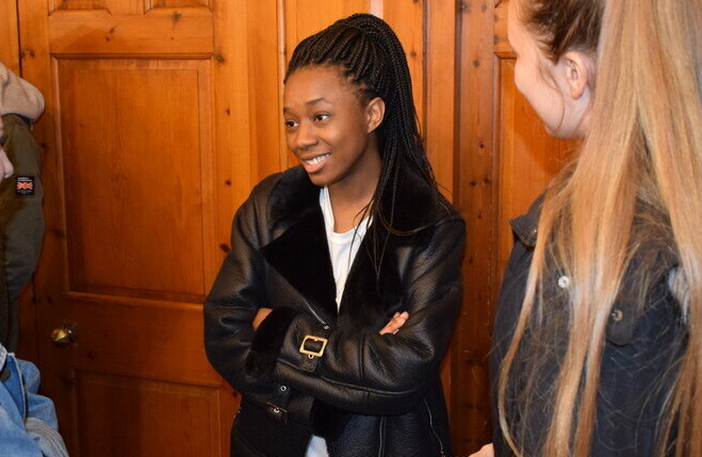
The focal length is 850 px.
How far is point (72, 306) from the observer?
2.64 meters

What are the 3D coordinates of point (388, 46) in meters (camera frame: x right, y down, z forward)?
(0.08, -0.38, 1.76)

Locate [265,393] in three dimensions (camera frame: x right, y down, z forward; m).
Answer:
(-0.16, 0.32, 1.66)

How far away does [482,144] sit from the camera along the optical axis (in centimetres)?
220

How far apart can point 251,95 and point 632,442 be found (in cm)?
155

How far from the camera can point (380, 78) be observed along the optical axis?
5.67 ft

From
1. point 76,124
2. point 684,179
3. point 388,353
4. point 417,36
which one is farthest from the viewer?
point 76,124

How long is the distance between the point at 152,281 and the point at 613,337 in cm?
185

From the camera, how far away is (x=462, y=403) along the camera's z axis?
7.52ft

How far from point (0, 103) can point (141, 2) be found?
1.66ft

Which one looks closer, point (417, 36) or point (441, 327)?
point (441, 327)

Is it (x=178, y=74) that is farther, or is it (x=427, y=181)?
(x=178, y=74)

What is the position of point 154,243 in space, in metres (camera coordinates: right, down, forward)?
(-0.58, 0.04, 2.53)

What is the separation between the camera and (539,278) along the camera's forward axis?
97 cm

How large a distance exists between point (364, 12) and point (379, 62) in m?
0.42

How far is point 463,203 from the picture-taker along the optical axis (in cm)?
222

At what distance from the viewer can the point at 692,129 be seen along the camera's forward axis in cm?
93

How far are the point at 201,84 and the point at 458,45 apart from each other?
2.43 ft

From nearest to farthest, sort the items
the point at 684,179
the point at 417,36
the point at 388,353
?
the point at 684,179 → the point at 388,353 → the point at 417,36

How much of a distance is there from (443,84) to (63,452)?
1.30 m

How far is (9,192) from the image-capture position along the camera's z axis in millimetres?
2173

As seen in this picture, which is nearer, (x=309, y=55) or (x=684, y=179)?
(x=684, y=179)

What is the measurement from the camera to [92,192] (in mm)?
2580
